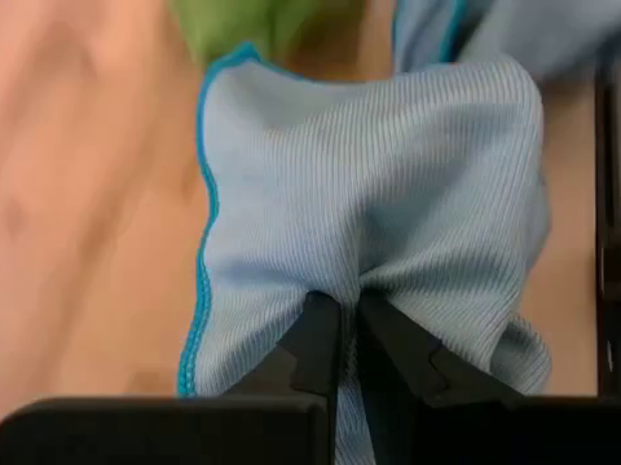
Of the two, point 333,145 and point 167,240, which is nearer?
point 333,145

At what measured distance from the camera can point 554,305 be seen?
12.12 inches

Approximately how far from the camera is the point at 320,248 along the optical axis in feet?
0.32

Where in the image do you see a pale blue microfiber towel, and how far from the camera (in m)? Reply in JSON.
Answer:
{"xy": [382, 206], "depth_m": 0.103}

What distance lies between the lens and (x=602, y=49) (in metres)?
0.30

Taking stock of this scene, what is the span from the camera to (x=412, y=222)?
107mm

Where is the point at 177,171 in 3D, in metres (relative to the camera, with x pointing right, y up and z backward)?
(-0.105, 0.049, -0.332)

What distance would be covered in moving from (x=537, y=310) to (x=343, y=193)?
0.879ft

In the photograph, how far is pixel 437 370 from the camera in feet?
0.21

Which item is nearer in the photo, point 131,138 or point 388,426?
point 388,426

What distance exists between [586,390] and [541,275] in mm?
84

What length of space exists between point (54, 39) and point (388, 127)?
39.0cm

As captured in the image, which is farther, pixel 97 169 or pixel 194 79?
pixel 194 79

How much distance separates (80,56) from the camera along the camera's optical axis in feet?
1.20

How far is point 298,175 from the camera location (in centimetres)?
10.9

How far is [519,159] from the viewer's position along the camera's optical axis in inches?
4.07

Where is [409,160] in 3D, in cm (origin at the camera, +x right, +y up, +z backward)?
(2.4, 1.7, -10.2)

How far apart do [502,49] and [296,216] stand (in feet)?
0.81
